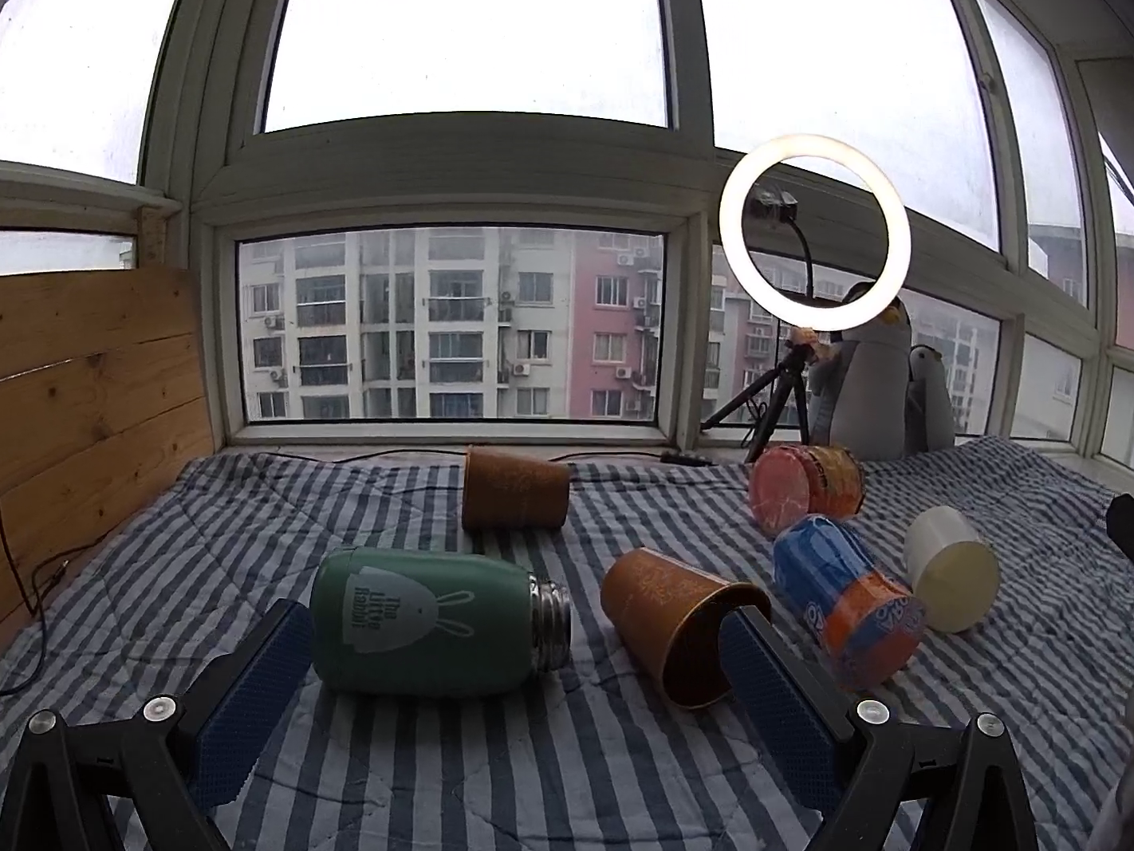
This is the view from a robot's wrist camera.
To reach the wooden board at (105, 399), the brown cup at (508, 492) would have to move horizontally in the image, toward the left.
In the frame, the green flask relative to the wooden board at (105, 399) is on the right.
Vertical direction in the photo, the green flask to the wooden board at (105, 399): up.
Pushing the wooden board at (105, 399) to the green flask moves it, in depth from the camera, closer
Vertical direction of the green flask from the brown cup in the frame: down
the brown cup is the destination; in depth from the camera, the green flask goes farther
